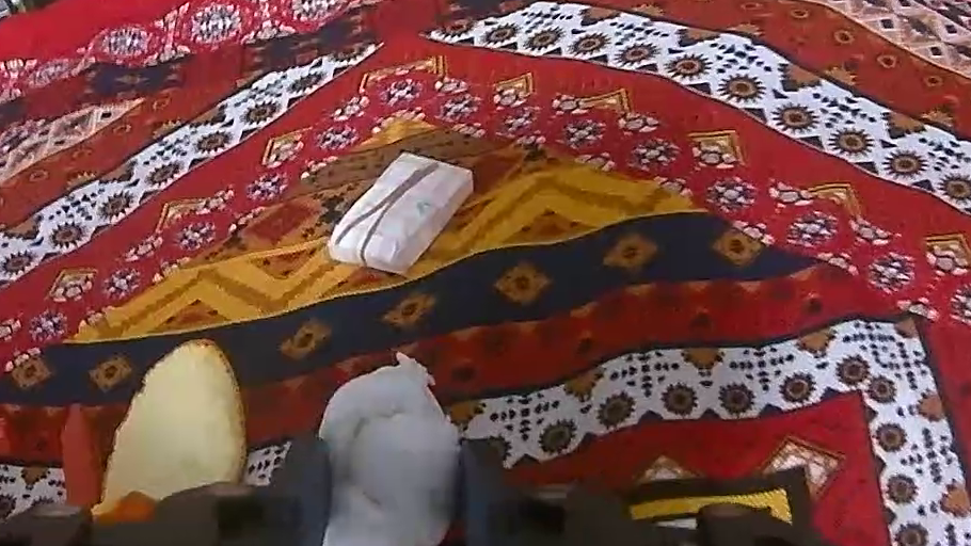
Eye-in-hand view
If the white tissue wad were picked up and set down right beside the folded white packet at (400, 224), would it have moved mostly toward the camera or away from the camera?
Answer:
away from the camera
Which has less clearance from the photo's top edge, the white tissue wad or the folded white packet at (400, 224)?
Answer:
the folded white packet
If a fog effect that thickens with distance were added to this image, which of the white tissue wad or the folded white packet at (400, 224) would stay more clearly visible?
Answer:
the white tissue wad
